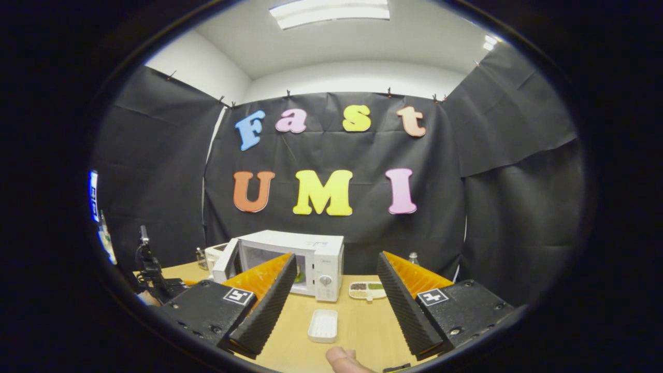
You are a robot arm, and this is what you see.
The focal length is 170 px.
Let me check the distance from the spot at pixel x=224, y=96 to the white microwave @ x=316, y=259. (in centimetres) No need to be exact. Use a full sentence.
The vector from the spot at pixel x=224, y=96 to the white microwave @ x=316, y=259 has a length of 162cm.
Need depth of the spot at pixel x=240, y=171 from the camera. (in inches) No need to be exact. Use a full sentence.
The camera sees the spot at pixel x=240, y=171 at a depth of 40in.
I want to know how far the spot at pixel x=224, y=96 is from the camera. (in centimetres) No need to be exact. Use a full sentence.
The spot at pixel x=224, y=96 appears at a camera distance of 101cm.
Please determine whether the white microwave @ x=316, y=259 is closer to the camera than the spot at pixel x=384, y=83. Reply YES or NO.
YES.
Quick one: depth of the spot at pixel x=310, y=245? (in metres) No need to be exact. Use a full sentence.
The camera is separated from the spot at pixel x=310, y=245 by 0.57m.
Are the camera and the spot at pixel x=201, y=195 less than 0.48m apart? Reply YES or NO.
NO.
